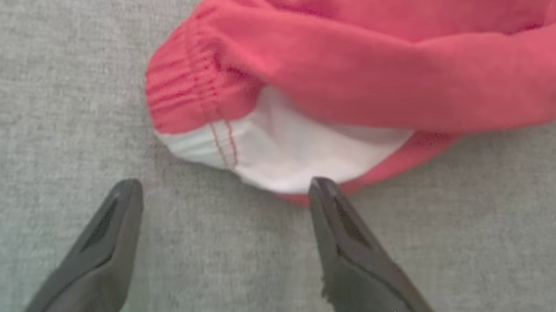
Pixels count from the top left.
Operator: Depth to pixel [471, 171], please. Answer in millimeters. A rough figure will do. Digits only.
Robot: 153
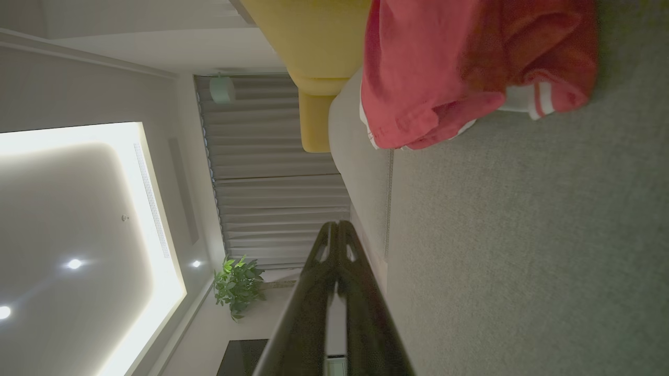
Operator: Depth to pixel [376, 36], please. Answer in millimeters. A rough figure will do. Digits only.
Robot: 198
